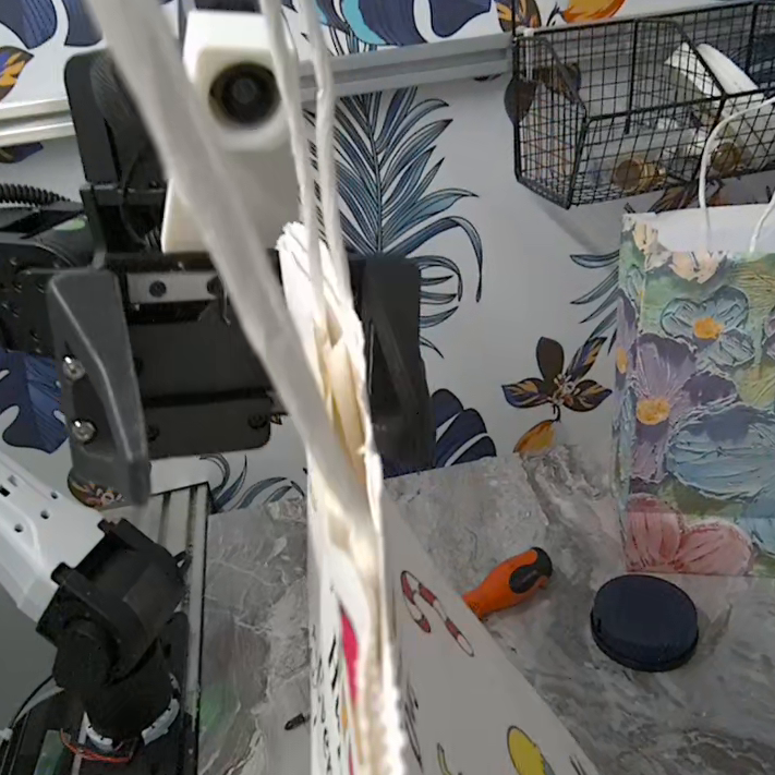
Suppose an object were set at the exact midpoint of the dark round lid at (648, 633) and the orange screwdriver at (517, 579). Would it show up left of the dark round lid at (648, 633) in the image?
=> Yes
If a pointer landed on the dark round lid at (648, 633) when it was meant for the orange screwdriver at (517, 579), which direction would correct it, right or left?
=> Left
